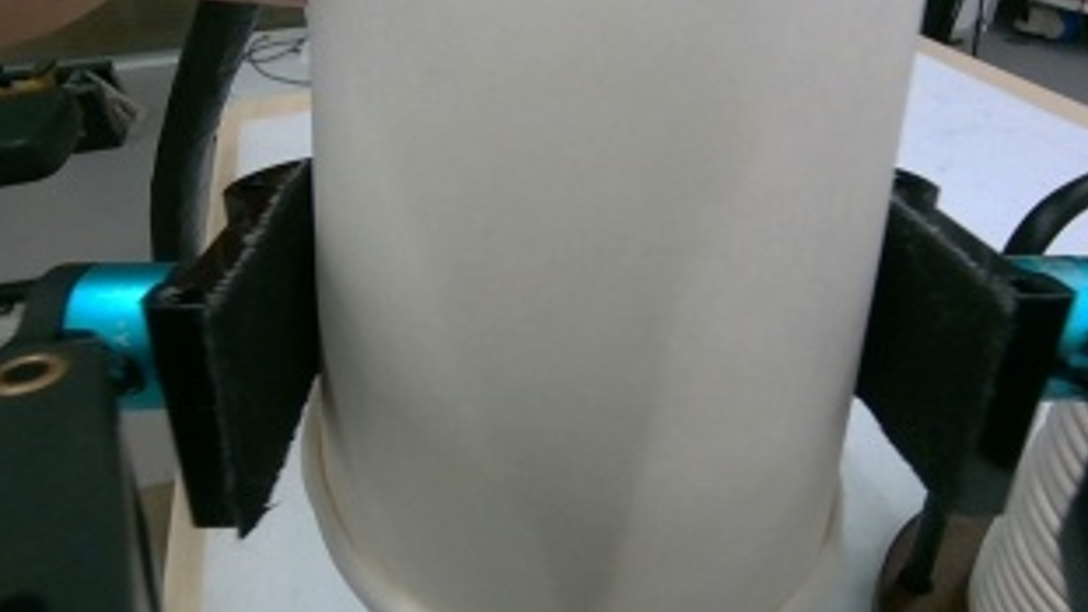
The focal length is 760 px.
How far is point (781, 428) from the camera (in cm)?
8.0
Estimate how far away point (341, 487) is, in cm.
9.5
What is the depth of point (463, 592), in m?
0.085
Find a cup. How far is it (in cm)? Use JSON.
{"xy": [592, 236], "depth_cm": 6.9}
